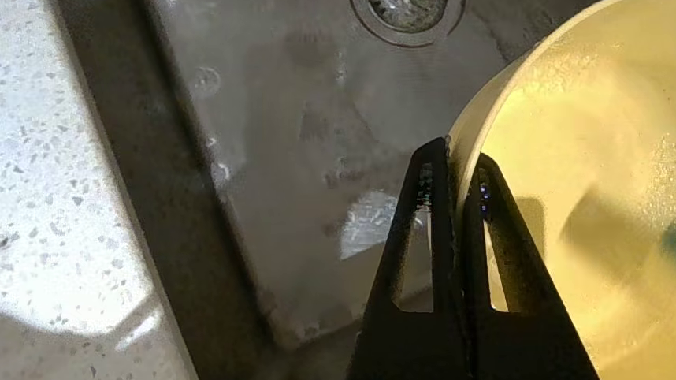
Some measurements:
Camera-to-spot at (163, 352) range? ~8.9 inches
What is the depth value of the spot at (79, 0)? ~11.9 inches
How far does the camera sit from the spot at (328, 225)? ~18.1 inches
Where along the depth axis is the spot at (659, 114), counting from the camera? ~6.2 inches
